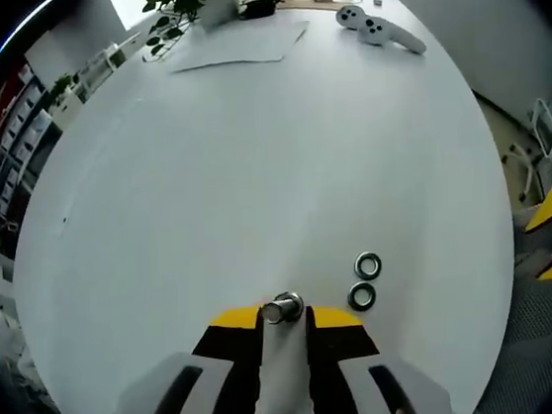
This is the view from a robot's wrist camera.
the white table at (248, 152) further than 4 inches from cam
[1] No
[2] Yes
[2] Yes
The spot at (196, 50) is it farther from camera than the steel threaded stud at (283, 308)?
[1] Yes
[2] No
[1] Yes
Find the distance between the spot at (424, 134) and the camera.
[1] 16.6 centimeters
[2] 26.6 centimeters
[1] 16.6 centimeters
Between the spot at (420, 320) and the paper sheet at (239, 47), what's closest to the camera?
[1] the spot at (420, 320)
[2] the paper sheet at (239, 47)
[1] the spot at (420, 320)
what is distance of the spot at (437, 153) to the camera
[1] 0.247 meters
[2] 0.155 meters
[2] 0.155 meters
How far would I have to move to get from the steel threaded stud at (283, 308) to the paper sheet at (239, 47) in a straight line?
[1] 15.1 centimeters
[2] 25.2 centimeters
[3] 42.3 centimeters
[3] 42.3 centimeters
